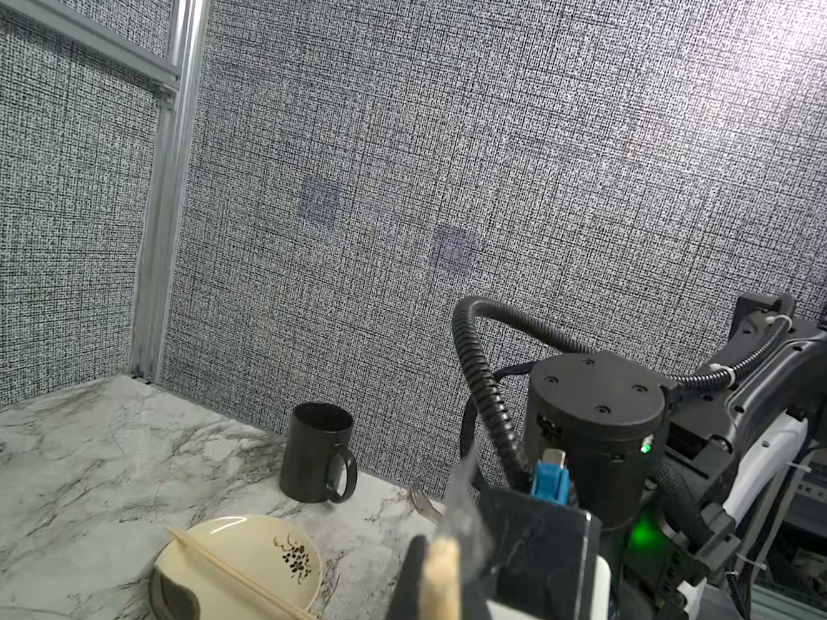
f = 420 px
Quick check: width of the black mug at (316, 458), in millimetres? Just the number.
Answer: 85
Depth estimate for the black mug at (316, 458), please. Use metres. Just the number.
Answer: 0.513
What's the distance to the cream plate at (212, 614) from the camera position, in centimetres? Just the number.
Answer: 34.1
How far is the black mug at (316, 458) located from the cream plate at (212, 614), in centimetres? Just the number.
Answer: 18.8
